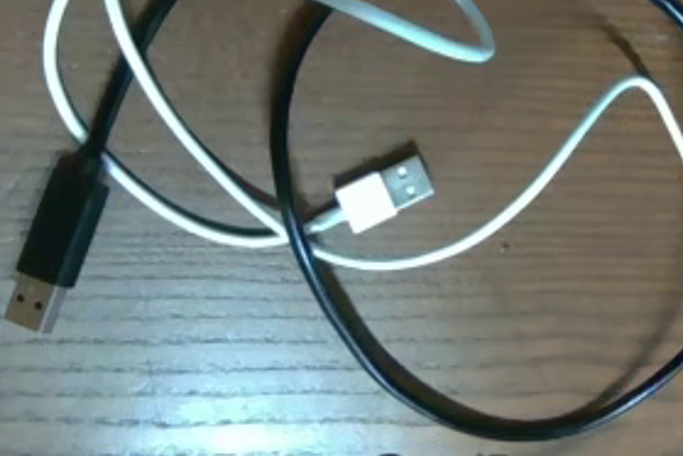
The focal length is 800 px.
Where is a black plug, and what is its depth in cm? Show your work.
Position in the image: (74, 197)
Opposite edges: (31, 230), (86, 251)
Span in pixels = sqrt((86 - 31)^2 + (251 - 230)^2) = 59 px
Actual span ≈ 1.4 cm
Distance = focal length * actual span / span in pixels = 800 * 1.4 / 59 = 19.0 cm
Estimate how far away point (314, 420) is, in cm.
23.7
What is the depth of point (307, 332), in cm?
23.1
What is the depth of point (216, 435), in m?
0.228
